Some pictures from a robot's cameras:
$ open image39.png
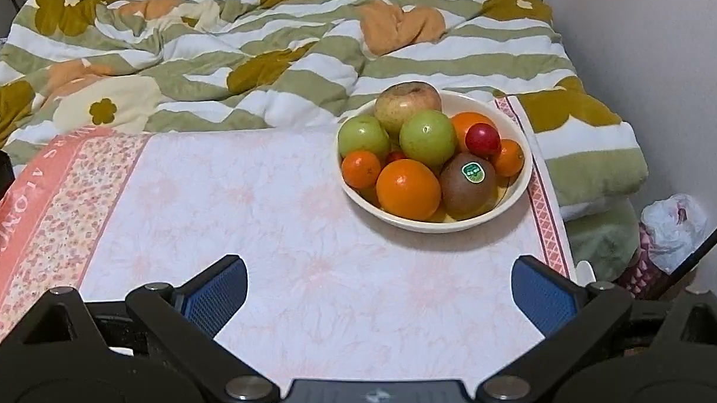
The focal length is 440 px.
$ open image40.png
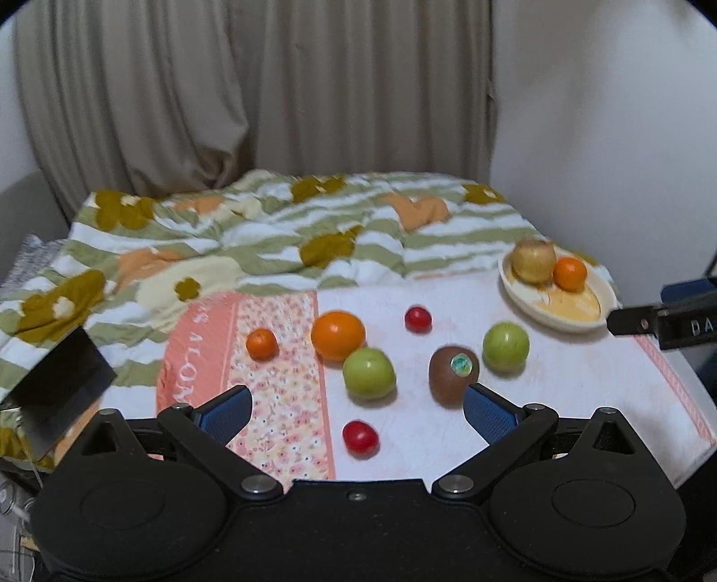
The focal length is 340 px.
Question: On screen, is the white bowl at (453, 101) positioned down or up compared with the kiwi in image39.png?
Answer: Up.

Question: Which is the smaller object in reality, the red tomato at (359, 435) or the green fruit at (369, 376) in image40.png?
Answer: The red tomato.

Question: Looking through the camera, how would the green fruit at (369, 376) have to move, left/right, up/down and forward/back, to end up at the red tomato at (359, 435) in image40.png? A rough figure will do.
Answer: Left 1 centimetre, down 5 centimetres, back 3 centimetres.

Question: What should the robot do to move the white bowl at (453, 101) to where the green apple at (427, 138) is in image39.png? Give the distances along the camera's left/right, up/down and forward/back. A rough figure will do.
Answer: Left 4 centimetres, down 5 centimetres, back 10 centimetres.

